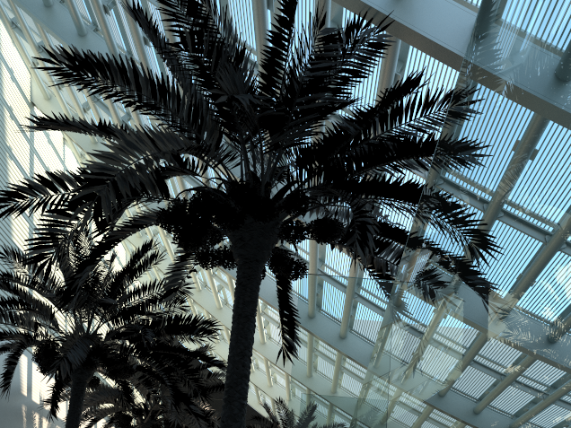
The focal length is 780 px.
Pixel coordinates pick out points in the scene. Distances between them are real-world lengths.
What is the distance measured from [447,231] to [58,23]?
49.1ft

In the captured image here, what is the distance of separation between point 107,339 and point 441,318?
38.3ft

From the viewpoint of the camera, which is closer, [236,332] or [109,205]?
[109,205]

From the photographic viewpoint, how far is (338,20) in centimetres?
1027

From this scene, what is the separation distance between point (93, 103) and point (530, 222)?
1860 centimetres

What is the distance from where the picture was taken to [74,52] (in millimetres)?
7965

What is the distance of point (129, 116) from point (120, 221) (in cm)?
949

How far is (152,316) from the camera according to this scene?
13.1 metres

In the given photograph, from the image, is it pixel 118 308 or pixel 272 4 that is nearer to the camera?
pixel 272 4

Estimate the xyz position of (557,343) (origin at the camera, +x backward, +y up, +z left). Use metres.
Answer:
(-1.17, -0.20, -0.42)

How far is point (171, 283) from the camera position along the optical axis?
32.5 feet

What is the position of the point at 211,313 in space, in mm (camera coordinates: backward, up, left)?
(-26233, -3345, 2491)

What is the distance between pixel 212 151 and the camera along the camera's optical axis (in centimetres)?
722

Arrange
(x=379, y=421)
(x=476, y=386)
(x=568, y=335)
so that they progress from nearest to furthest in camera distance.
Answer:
(x=568, y=335) → (x=476, y=386) → (x=379, y=421)

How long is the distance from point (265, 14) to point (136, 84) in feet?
12.8

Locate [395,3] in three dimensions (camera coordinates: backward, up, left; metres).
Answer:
(-8.53, 2.14, -1.14)

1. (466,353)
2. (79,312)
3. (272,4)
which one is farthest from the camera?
(79,312)

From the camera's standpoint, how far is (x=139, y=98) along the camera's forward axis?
288 inches

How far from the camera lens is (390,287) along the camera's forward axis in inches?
163

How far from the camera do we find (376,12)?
8.53 metres

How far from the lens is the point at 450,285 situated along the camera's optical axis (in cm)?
227

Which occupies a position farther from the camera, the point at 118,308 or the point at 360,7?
the point at 118,308

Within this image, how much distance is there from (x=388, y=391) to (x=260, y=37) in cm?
784
